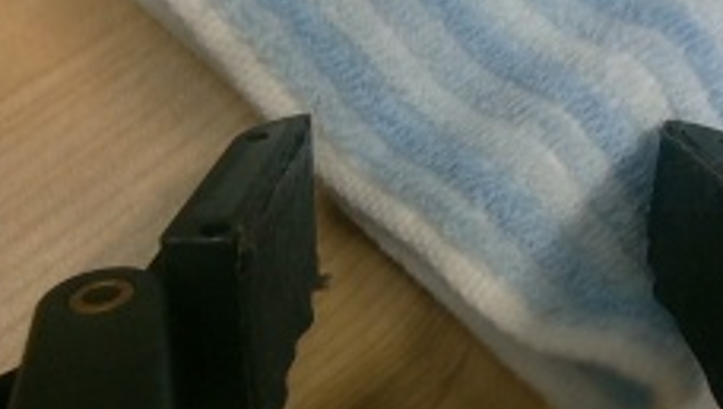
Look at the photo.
Along the camera's viewing axis, the cloth located at column 575, row 7 is 12 centimetres out.
Looking through the camera, point column 306, row 229 is about 9 centimetres away.
The cloth located at column 575, row 7 lies at a distance from point column 283, row 175 of about 7 centimetres.
Point column 214, row 363 has a depth from the camera of 7 centimetres.
From the look of it, point column 74, row 80 is 13 centimetres from the camera.
The camera sees point column 71, row 185 at a depth of 12 centimetres.
The straight-line distance between point column 306, row 229 and point column 635, row 20 is 7 centimetres.
From where the picture was taken, point column 283, row 175 is about 8 centimetres away.
